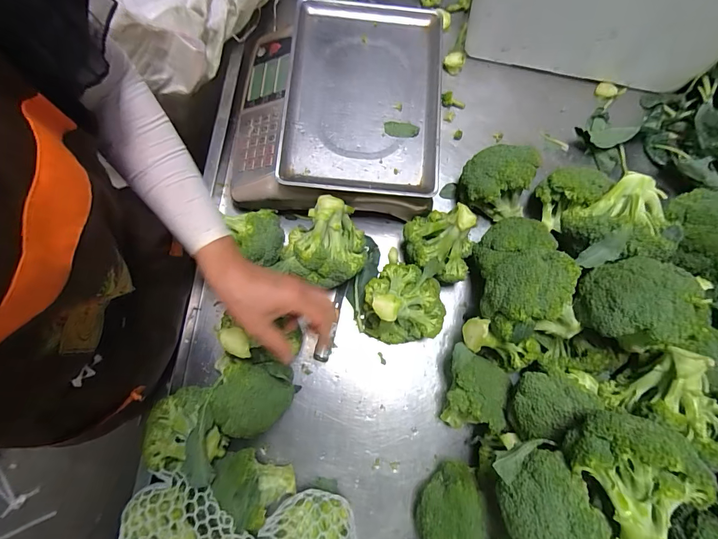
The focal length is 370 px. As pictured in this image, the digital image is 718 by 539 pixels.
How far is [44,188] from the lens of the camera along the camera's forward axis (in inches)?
8.91

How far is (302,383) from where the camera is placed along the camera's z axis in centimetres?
58.5

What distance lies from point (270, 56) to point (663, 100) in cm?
75.6

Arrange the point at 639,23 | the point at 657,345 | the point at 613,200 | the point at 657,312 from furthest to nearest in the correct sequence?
1. the point at 639,23
2. the point at 613,200
3. the point at 657,345
4. the point at 657,312

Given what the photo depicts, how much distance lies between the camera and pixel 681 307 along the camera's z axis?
40.5 cm

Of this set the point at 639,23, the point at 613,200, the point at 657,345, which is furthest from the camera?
the point at 639,23

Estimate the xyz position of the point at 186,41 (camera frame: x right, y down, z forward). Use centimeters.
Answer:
(-27.4, -36.1, 58.3)

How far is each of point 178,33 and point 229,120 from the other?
0.146 metres

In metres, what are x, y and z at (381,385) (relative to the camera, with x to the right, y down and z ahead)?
(0.037, 0.187, 0.592)

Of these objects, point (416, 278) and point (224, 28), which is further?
point (224, 28)

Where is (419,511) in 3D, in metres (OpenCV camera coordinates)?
(0.084, 0.336, 0.508)

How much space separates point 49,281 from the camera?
0.240 metres

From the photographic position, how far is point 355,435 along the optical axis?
1.886 ft

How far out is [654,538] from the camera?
0.328 metres

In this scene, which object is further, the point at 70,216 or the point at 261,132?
the point at 261,132

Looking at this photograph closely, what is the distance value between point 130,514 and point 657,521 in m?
0.582

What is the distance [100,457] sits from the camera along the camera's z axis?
118.0 centimetres

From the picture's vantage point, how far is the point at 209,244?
387 millimetres

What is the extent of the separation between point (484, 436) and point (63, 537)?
4.552 feet

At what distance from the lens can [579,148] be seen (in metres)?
0.701

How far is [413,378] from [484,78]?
0.605m

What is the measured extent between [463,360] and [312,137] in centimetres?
40.6

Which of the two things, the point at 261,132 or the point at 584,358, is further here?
the point at 261,132
